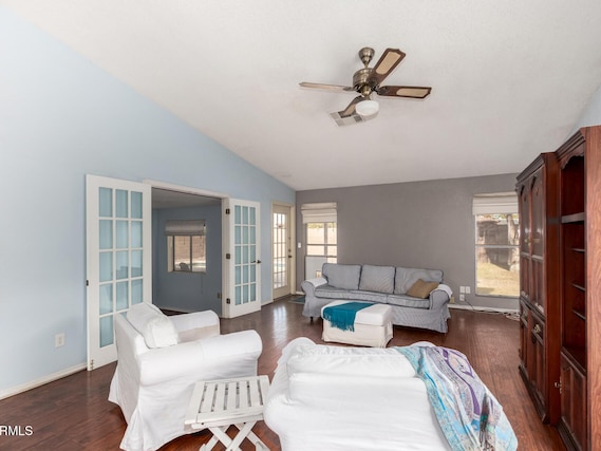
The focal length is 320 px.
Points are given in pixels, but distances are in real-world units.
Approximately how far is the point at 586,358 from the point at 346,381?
1.29 m

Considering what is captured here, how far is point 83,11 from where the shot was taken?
2720 millimetres

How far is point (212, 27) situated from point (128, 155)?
1.83 m

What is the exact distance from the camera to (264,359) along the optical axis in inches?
134

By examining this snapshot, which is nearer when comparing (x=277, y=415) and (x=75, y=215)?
(x=277, y=415)

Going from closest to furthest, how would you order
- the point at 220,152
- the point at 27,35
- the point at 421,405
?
the point at 421,405
the point at 27,35
the point at 220,152

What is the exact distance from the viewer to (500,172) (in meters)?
5.34

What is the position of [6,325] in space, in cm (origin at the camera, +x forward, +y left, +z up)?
(271, 249, -85)

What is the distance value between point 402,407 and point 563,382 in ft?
4.76

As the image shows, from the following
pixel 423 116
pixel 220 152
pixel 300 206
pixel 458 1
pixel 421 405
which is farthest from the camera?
pixel 300 206

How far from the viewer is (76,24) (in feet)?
9.45

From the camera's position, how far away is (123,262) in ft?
11.8

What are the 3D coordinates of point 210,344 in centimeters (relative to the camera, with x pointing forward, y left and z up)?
(215, 60, -79)

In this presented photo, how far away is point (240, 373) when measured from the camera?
2217 mm

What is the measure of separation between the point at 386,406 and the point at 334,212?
5.38m

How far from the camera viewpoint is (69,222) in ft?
10.3

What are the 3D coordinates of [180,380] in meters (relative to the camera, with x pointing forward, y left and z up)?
(2.02, 0.76, -0.97)

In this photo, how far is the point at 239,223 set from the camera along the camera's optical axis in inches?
211

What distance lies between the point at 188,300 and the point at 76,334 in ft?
9.03

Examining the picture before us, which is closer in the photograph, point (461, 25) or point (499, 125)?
point (461, 25)

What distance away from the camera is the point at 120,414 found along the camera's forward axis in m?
2.40

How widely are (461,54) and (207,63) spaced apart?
2.29 m
